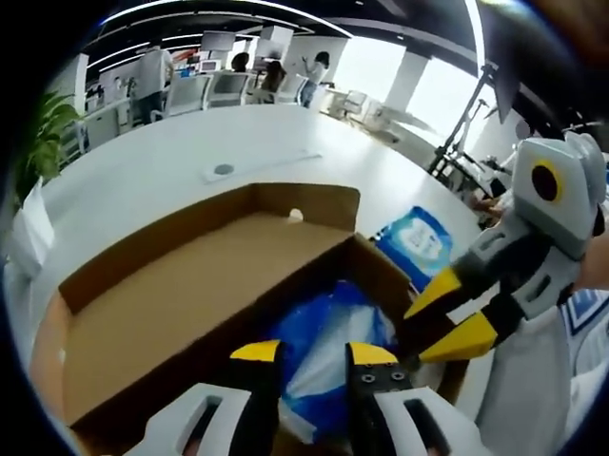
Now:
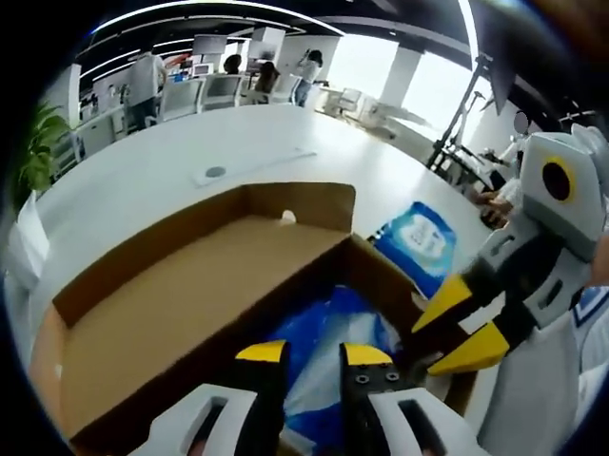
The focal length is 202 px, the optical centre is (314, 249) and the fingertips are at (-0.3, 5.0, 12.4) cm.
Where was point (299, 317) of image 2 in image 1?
[304, 307]
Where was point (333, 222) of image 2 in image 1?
[338, 222]
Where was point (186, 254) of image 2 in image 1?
[192, 248]
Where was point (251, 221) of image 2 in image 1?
[259, 218]
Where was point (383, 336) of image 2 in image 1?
[381, 329]
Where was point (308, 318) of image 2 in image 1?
[312, 309]
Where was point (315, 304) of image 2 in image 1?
[318, 296]
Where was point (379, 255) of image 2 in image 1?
[380, 253]
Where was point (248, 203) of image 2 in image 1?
[257, 201]
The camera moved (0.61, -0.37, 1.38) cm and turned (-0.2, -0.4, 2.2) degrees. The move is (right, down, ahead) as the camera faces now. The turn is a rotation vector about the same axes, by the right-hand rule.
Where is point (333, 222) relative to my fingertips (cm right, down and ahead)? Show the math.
Same point in image 1: (338, 222)
Lens distortion: small
Without the rotation = (338, 222) rotated by (0.2, 0.4, -2.2) degrees = (338, 220)
Shift in x = 338 - 333 = 5 px, too small to triangulate
Estimated depth ≈ 16.7 cm
Right of the camera = (x - centre x) × depth / focal length = (333 - 314) × 16.7 / 202 = 1.6 cm
Down from the camera = (y - centre y) × depth / focal length = (222 - 249) × 16.7 / 202 = -2.2 cm
From the fingertips = (right, down, depth) - fingertips = (1.6, -2.2, 16.7) - (-0.3, 5.0, 12.4) = (1.9, -7.2, 4.3) cm
Is that point where the fingertips would close? no
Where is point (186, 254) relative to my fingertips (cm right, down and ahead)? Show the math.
Same point in image 1: (192, 248)
Lens distortion: too large to triangulate
Estimated depth ≈ 17.5 cm
Right of the camera ≈ -13.1 cm
Down from the camera ≈ 0.5 cm
From the fingertips = (right, down, depth) - fingertips = (-13.1, 0.5, 17.5) - (-0.3, 5.0, 12.4) = (-12.8, -4.5, 5.1) cm
Is that point where the fingertips would close? no
